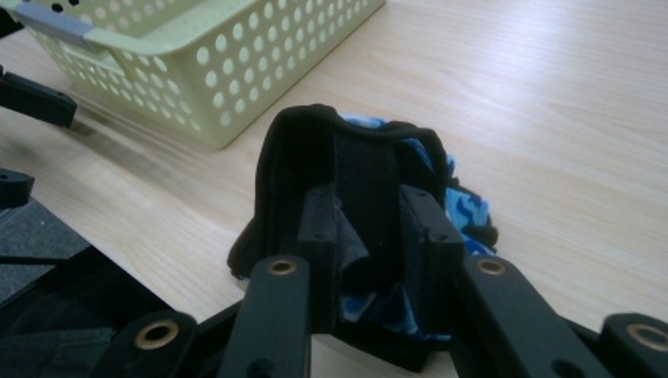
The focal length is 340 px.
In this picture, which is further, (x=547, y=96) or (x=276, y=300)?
(x=547, y=96)

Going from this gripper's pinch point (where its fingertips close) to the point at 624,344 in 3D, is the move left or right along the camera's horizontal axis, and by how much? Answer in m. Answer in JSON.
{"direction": "right", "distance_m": 0.037}

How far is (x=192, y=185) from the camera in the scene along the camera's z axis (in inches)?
8.95

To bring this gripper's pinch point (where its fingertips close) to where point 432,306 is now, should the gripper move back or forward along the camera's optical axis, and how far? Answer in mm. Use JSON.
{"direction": "back", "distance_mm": 37}

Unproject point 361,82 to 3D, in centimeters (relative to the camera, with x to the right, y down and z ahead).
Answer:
(2.3, -8.8, 28.3)

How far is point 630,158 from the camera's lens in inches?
8.54

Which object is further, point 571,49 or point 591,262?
point 571,49

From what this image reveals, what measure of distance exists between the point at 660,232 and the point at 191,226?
0.867ft

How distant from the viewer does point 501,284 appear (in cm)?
6.4

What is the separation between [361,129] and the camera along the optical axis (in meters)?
0.098

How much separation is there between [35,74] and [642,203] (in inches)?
19.43

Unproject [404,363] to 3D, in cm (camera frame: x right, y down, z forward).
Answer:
(2.9, 7.0, 13.7)

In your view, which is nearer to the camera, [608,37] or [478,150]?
[478,150]

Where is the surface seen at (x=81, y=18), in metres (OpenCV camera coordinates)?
(-0.223, -0.151, 0.301)

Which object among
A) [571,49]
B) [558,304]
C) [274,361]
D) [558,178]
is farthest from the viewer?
[571,49]

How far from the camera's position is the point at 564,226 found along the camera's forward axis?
190 mm

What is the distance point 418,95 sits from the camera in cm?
26.9

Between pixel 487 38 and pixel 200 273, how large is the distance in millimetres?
310

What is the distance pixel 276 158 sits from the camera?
0.104 meters

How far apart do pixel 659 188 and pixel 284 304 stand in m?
0.248

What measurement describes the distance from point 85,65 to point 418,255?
301 millimetres

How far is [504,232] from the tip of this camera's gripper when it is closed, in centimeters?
11.8

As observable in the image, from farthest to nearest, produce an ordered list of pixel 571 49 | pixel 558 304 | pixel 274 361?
pixel 571 49 > pixel 558 304 > pixel 274 361

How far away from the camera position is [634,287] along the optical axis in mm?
167

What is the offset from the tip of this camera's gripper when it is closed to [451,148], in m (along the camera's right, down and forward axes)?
(0.071, -0.034, 0.119)

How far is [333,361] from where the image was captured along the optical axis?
0.511ft
